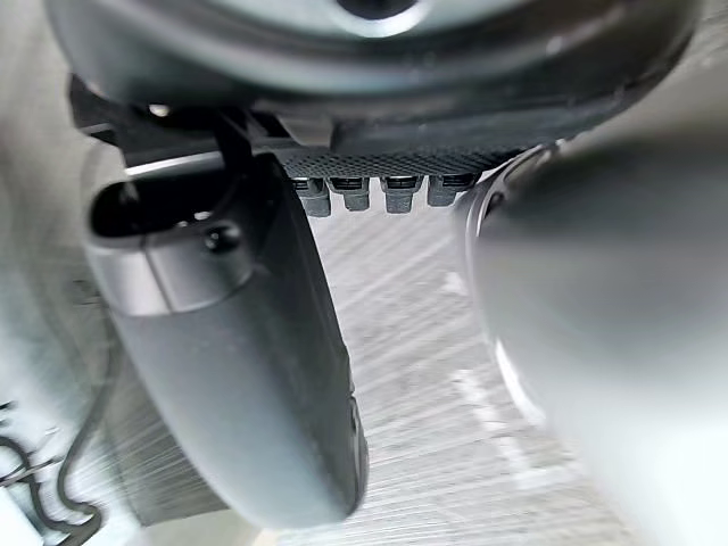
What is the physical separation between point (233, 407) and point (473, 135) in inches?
2.58

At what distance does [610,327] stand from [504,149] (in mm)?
68

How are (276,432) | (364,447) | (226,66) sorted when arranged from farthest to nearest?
(364,447)
(276,432)
(226,66)

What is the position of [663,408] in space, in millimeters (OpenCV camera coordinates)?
(70, 30, 81)

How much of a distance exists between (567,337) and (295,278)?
0.324 feet

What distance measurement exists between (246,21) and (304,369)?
57 mm

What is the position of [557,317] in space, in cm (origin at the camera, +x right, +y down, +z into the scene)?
(6.7, 1.4, 12.3)

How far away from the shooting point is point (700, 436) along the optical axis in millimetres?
73

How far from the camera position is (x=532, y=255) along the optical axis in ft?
0.468

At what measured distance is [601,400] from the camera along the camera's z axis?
3.85 inches

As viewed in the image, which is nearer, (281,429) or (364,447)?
(281,429)

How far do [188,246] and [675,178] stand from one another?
13.3 cm

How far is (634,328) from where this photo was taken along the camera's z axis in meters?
0.094

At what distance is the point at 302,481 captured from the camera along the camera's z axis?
0.073 meters

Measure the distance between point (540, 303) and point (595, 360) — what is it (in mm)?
34

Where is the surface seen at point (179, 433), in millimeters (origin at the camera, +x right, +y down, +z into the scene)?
(-35, 28, 64)

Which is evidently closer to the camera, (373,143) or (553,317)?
(373,143)

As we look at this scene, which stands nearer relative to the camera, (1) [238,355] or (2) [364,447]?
(1) [238,355]

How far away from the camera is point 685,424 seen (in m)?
0.076

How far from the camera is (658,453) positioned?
0.082m

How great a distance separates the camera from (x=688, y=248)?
3.54 inches

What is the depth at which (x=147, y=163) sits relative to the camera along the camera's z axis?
5.4cm

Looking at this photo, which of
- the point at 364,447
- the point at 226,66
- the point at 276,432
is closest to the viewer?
the point at 226,66
